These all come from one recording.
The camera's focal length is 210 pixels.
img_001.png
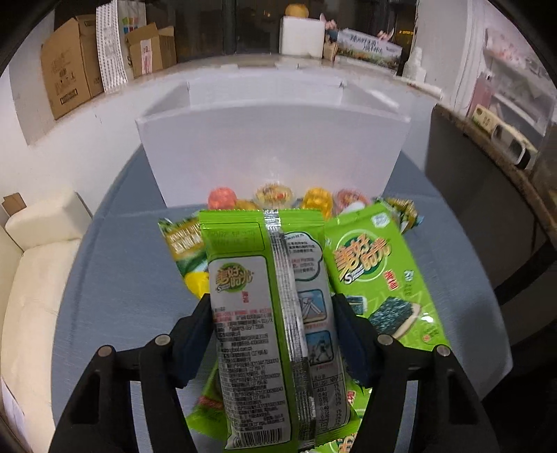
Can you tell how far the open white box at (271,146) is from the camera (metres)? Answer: 0.20 meters
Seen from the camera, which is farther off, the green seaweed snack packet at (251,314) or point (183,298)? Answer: point (183,298)
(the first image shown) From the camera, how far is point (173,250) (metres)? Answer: 0.18 meters
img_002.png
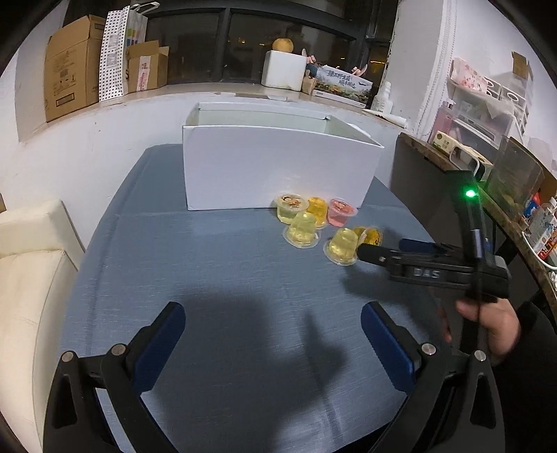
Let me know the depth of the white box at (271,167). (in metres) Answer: 0.27 meters
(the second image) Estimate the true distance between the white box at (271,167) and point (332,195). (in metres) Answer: 0.11 meters
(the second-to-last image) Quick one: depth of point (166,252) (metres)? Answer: 0.21 meters
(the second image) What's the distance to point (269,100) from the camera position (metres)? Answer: 0.48 meters
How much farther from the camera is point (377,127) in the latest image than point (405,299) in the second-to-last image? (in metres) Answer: 0.47 meters
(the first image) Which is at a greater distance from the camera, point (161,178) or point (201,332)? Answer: point (161,178)
